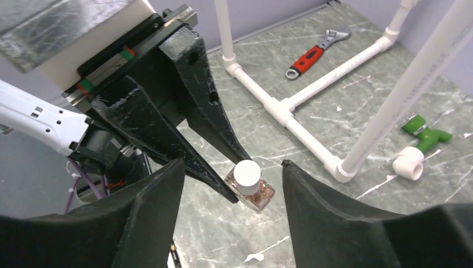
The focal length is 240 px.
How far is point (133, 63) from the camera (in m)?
0.118
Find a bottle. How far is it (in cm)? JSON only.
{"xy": [250, 187], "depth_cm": 14.5}
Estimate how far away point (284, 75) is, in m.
0.617
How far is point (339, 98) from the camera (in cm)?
56.5
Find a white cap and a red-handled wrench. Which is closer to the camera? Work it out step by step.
White cap: at (247, 171), depth ≈ 14.6 cm
Red-handled wrench: at (339, 34), depth ≈ 65.9 cm
Compare the depths: 14.6 < 65.9
Closer to the camera: white cap
